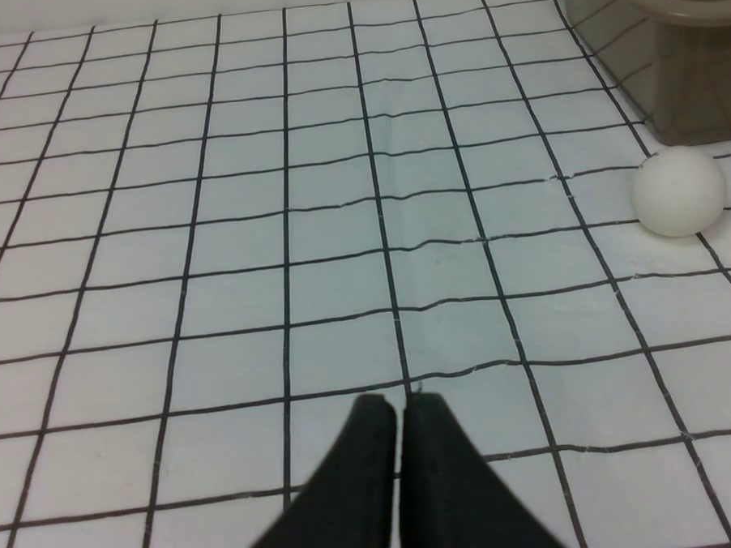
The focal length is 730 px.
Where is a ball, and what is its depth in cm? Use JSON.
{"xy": [680, 177], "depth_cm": 31.4}
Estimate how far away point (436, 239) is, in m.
0.34
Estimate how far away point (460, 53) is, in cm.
47.0
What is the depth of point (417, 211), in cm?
36.0
